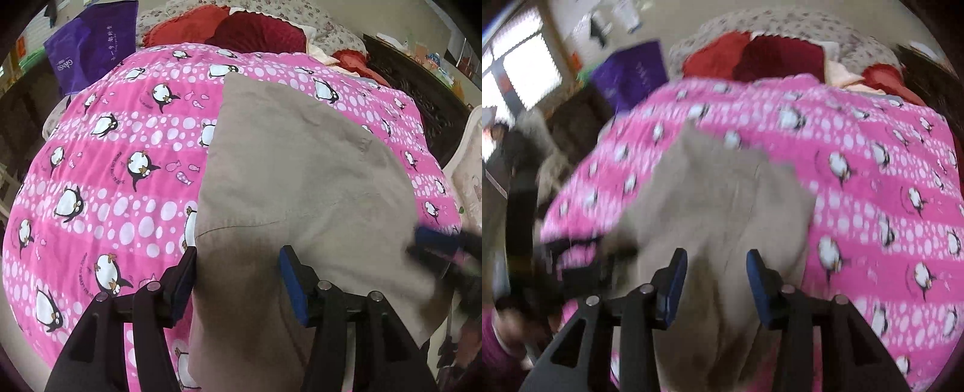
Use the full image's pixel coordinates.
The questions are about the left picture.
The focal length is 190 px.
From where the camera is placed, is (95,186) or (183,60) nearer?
(95,186)

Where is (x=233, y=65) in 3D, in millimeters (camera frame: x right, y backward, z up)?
(-14, -263, 242)

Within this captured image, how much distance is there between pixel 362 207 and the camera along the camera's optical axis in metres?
0.14

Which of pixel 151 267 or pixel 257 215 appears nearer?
pixel 257 215

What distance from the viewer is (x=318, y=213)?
12.9cm

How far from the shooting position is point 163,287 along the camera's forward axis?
0.07 meters

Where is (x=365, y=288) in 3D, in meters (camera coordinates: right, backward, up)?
(0.096, -0.108, -0.067)

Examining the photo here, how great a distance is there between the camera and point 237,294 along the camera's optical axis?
100 mm

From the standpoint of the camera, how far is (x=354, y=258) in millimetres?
119

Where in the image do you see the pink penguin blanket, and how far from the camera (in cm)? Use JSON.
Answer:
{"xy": [120, 196], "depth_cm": 18.3}

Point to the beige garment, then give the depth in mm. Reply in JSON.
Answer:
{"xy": [294, 181], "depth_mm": 136}

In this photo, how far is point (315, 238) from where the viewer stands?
0.12 meters

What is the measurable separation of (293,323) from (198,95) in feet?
1.04

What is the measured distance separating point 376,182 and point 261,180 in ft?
0.41

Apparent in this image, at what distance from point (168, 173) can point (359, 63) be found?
0.99 meters

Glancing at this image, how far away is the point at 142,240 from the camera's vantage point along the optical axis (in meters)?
0.16

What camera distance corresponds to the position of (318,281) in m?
0.08

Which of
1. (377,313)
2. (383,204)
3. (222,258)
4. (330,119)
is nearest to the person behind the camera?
(377,313)

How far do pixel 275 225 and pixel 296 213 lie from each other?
1.8 centimetres
